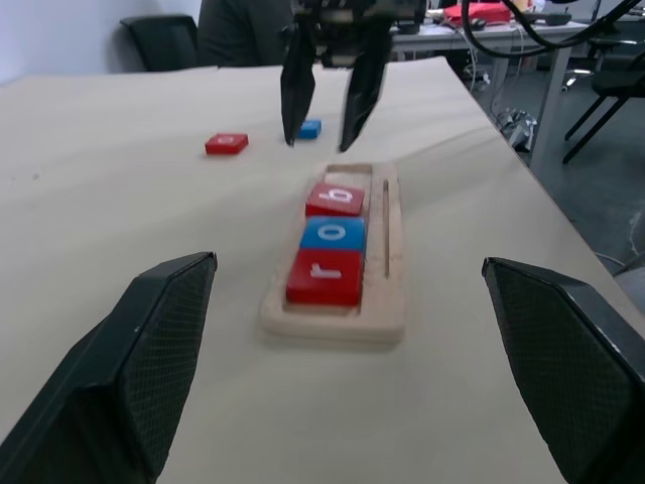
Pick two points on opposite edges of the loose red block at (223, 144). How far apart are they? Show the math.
Physical span ~ 3.6 cm
Edges: (205, 144), (248, 144)
Span in pixels = 248 - 205 = 43 px
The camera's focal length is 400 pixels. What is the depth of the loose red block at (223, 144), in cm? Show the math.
Depth = focal length * physical span / span in pixels = 400 * 3.6 / 43 = 33.5 cm
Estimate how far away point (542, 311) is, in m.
0.076
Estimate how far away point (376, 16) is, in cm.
22.0
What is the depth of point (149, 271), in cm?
7.8
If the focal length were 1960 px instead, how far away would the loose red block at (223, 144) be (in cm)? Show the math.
Depth = focal length * physical span / span in pixels = 1960 * 3.6 / 43 = 164.1 cm
